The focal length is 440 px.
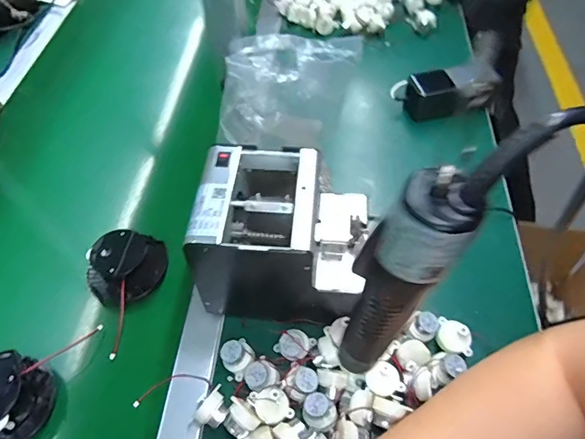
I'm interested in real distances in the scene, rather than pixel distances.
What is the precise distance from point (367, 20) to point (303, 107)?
354 mm

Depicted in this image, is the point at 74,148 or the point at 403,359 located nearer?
the point at 403,359

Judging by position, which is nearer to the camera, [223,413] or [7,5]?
[223,413]

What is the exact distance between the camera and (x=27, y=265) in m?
0.810

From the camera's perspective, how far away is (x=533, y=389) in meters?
0.369

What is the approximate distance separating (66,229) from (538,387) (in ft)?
2.726

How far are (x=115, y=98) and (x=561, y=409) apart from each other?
3.085ft

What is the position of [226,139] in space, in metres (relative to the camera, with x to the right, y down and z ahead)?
(-0.083, -0.100, 0.557)

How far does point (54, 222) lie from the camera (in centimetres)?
85.3

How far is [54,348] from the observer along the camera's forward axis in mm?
806

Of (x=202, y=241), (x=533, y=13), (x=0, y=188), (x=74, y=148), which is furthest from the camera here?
(x=533, y=13)

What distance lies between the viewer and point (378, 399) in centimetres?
42.2

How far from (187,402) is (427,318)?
26.9cm

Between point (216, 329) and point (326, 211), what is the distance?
177 millimetres

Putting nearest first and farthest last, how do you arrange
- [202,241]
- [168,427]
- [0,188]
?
1. [202,241]
2. [168,427]
3. [0,188]

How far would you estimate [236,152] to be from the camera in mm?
452

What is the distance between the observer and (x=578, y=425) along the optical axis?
355 millimetres

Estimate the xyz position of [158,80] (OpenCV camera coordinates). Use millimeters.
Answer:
(-291, -300, 965)

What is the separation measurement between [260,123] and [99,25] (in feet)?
2.007

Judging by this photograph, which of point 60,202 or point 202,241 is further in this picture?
point 60,202

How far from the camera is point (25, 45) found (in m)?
0.853

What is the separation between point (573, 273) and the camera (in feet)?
3.565

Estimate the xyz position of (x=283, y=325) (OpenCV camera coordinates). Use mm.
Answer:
(-10, 118, 488)
